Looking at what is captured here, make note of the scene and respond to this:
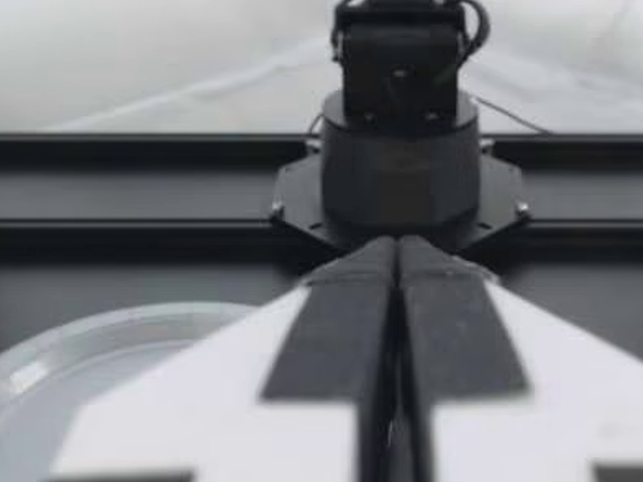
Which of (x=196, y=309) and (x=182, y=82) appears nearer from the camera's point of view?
(x=196, y=309)

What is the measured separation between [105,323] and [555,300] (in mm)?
302

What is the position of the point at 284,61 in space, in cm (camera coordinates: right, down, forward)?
(-3.7, -18.3, 106.9)

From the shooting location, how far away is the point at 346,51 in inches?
28.20

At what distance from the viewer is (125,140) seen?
95.1 centimetres

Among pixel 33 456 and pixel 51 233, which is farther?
pixel 51 233

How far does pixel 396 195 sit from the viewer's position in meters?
0.753

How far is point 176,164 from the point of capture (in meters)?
0.935

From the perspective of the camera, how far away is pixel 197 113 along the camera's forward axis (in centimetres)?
104.7

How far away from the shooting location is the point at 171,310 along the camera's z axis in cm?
71.1

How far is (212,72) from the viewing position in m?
1.058

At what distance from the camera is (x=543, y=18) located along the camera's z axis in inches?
41.00

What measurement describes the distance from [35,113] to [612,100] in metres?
0.564

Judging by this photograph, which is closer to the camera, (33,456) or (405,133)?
(33,456)

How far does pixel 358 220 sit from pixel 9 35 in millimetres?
417

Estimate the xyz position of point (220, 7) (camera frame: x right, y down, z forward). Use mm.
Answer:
(-98, -229, 1031)

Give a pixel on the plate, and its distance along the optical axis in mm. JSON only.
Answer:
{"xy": [35, 402], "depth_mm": 643}

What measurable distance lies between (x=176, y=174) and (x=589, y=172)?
35.7 centimetres
